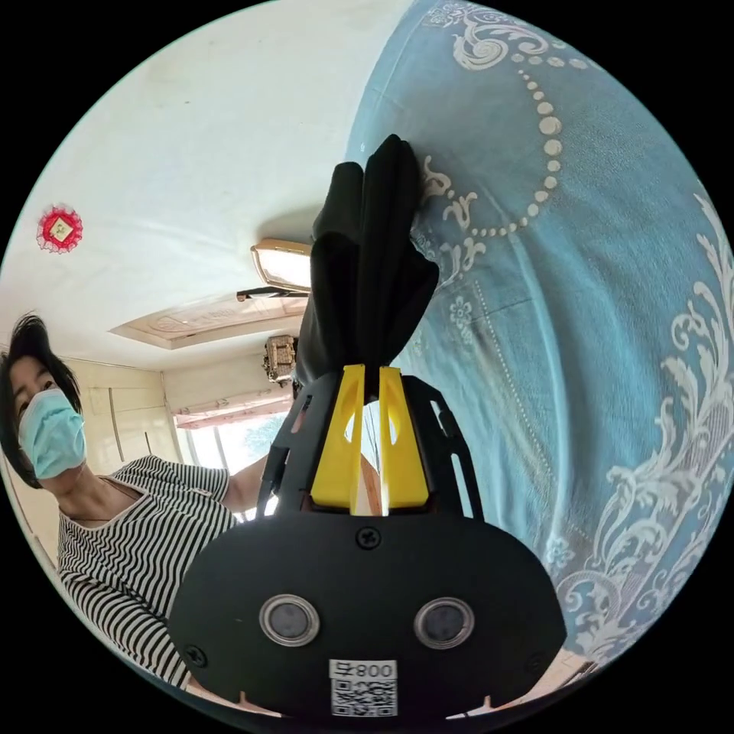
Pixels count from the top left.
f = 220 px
What distance is the spot at pixel (560, 367) from the camera at in cm? 16.1 cm.
Can you tell me whether the spot at pixel (249, 455) or the spot at pixel (427, 184) is closer to the camera? The spot at pixel (427, 184).
Say whether the spot at pixel (478, 458) sits closer to the lens than the spot at pixel (488, 284) does. Yes or no? No.
How far off is the spot at pixel (463, 214) from whoever took this picture in cm? 23.2 cm.
Tell me if the spot at pixel (316, 530) is nearer to the camera than 10 cm. Yes or no? Yes.
